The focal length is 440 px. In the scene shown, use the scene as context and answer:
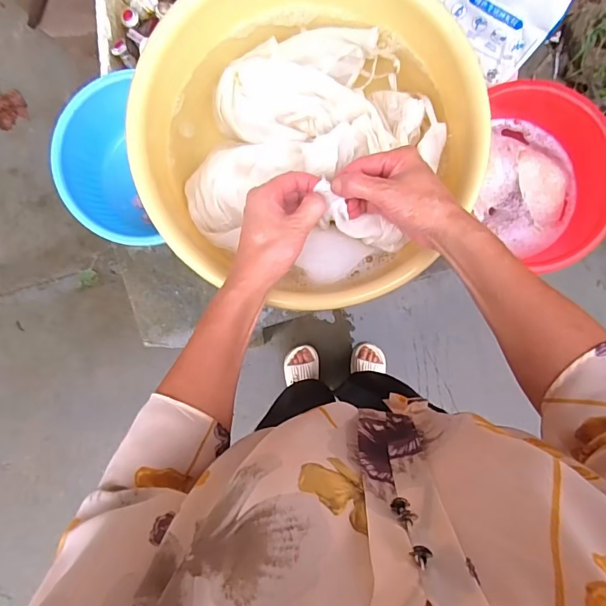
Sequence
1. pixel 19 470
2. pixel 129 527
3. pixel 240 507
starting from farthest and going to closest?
pixel 19 470
pixel 129 527
pixel 240 507

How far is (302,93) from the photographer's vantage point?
0.53m

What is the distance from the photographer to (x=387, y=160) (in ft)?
1.41

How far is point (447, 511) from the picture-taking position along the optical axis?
0.26 metres

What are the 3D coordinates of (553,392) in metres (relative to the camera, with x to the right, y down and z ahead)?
(0.204, 0.072, 0.355)

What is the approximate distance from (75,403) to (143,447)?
4.264 ft

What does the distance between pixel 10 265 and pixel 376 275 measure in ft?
4.84

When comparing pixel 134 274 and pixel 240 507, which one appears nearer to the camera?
pixel 240 507

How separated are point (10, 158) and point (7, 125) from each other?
11.4cm

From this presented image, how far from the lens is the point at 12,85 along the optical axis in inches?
60.45

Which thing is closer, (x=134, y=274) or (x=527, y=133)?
(x=527, y=133)

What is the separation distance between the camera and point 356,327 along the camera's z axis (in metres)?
1.60

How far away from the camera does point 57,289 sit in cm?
146.7

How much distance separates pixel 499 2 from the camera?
673mm

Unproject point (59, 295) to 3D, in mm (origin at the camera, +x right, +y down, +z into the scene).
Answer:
(-810, -23, 1457)

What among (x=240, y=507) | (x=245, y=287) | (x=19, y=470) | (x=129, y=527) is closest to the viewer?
(x=240, y=507)

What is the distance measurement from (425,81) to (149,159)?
339mm

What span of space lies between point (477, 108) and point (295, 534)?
0.45m

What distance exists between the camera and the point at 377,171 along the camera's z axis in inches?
17.04

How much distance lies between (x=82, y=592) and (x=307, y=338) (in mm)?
1260

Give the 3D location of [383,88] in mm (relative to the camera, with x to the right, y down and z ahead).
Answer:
(100, -265, 541)

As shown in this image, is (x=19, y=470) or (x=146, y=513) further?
(x=19, y=470)

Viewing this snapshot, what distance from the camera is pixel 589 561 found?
0.647 feet
